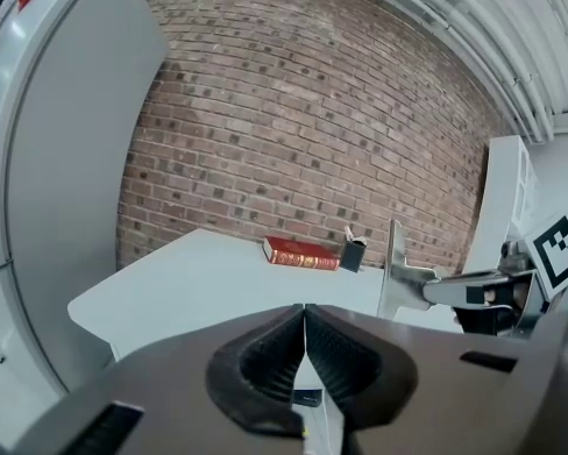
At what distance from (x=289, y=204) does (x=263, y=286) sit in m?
0.406

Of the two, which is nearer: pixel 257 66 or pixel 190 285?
pixel 190 285

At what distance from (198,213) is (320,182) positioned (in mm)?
539

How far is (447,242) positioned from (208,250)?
1.361 metres

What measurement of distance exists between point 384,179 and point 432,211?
16.15 inches

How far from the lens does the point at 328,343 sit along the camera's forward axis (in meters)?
0.082

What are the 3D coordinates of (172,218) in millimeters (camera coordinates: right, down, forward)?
(-481, -37, 698)

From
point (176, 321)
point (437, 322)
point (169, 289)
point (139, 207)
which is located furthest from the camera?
point (139, 207)

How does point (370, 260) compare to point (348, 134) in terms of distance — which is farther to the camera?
point (370, 260)

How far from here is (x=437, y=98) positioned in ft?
2.249

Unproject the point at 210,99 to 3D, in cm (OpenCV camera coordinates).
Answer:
(-32.1, -53.3, 61.2)

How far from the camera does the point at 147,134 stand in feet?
2.001

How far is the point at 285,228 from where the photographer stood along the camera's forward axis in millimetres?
758

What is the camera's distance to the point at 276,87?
62.8 cm

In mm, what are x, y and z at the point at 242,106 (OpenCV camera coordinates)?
(-180, -501, 634)

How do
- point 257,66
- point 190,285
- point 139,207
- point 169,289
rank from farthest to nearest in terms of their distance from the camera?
point 139,207
point 257,66
point 190,285
point 169,289

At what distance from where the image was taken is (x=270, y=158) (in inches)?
27.28

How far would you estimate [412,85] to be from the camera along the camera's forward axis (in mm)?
663

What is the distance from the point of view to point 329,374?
81 mm

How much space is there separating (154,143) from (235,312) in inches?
30.12

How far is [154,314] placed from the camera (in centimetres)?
23.5

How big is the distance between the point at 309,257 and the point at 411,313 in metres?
0.376

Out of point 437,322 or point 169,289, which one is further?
point 437,322
